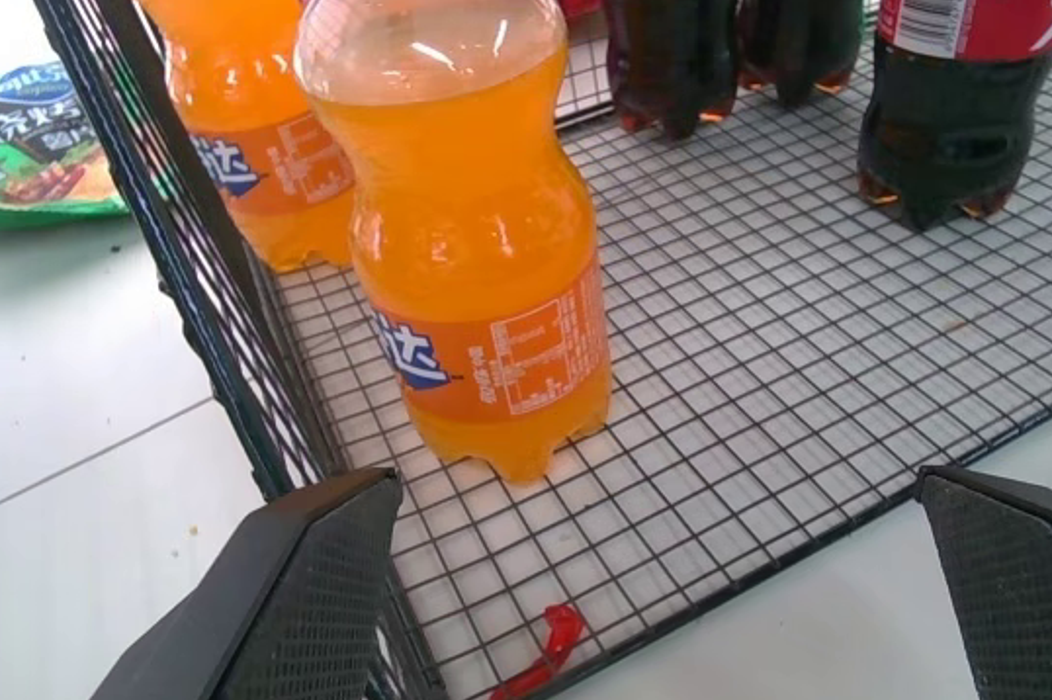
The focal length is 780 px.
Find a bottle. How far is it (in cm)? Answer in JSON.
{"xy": [429, 43], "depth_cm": 15.2}
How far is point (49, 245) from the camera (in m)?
0.354
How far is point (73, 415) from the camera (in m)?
0.276
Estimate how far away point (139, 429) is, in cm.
26.8
